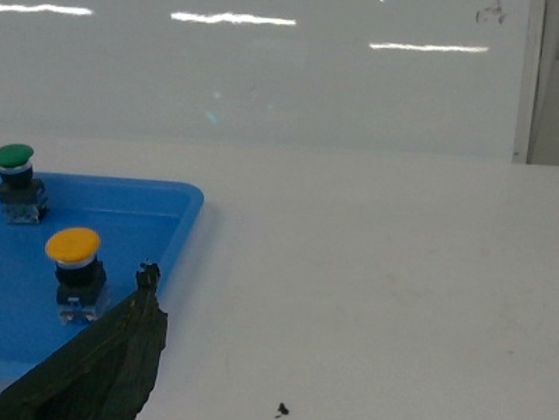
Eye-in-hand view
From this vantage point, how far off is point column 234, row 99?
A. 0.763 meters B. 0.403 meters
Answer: A
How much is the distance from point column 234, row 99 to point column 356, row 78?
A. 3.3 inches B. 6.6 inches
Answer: B
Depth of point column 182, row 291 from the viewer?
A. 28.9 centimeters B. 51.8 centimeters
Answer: B
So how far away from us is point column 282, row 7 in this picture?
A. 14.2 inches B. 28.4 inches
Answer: B
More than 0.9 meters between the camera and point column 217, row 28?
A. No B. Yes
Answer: A
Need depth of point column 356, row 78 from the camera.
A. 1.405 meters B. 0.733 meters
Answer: B
